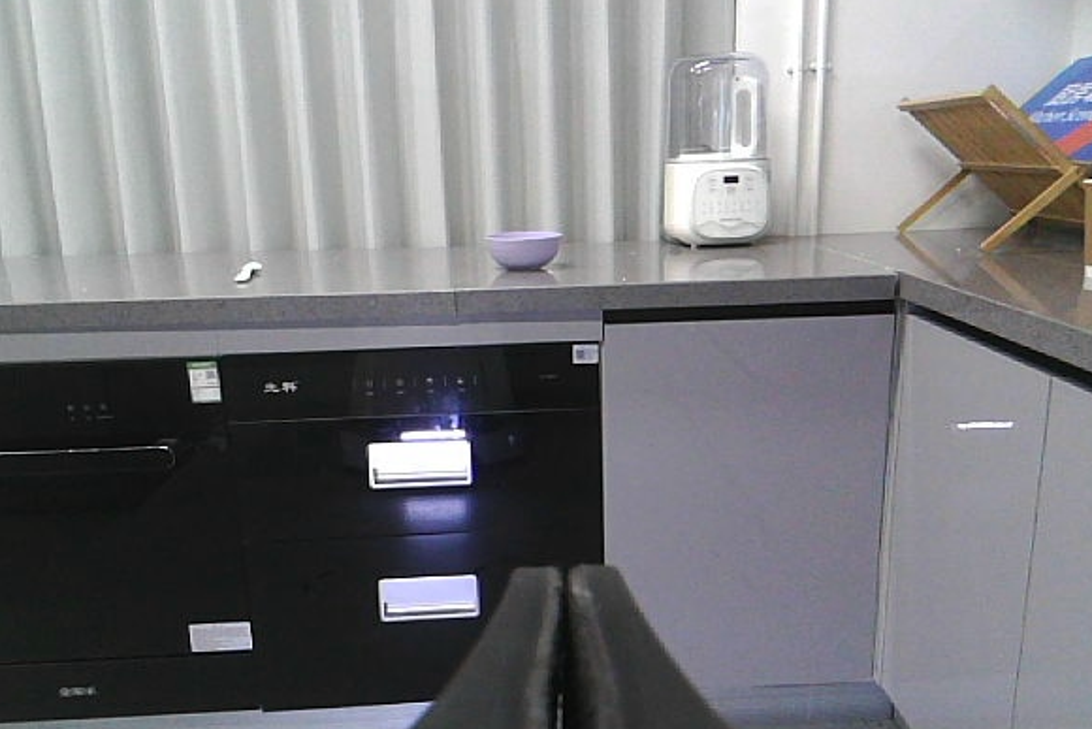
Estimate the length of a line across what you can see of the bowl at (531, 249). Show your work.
Actual span ≈ 11.0 cm
Edges: (493, 252), (558, 248)
Apparent span = sqrt((558 - 493)^2 + (252 - 248)^2) = 65 px
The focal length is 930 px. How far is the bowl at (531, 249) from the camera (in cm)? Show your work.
Depth = focal length * actual span / apparent span = 930 * 11.0 / 65 = 157.4 cm
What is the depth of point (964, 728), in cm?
129.6
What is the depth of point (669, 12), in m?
1.900
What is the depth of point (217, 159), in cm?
200.3
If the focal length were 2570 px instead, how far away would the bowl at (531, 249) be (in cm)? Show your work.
Depth = focal length * actual span / apparent span = 2570 * 11.0 / 65 = 434.9 cm
